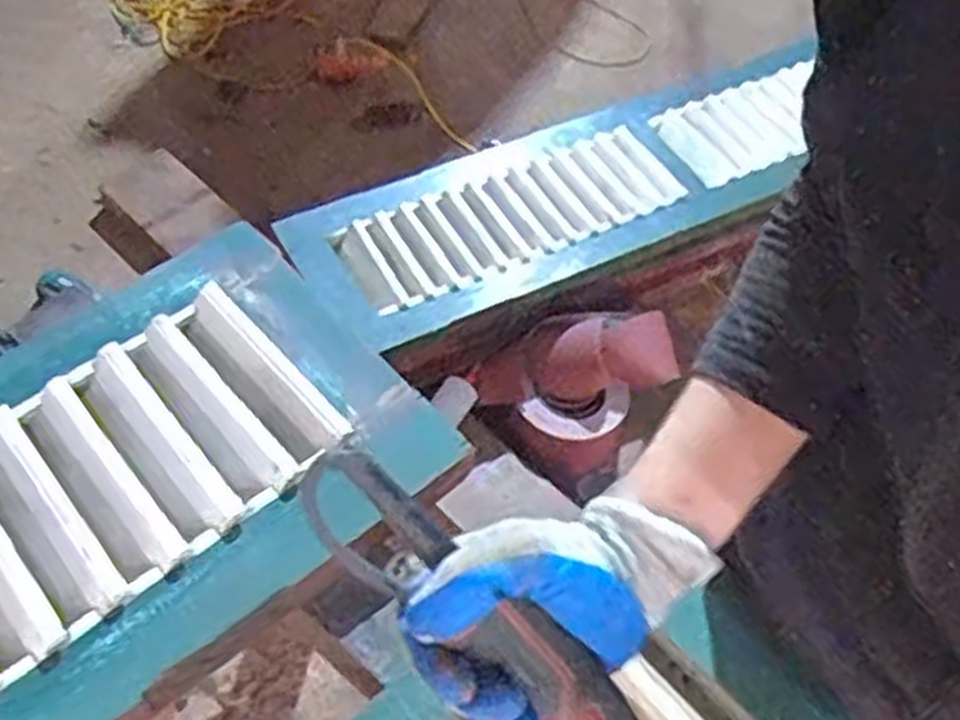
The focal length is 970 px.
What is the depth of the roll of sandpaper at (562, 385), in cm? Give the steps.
Edge pixels: (517, 415), (666, 317)
Actual size ≈ 26.3 cm
Size in the image = sqrt((666 - 517)^2 + (415 - 317)^2) = 178 px
Distance = focal length * actual size / size in the image = 970 * 26.3 / 178 = 143.3 cm
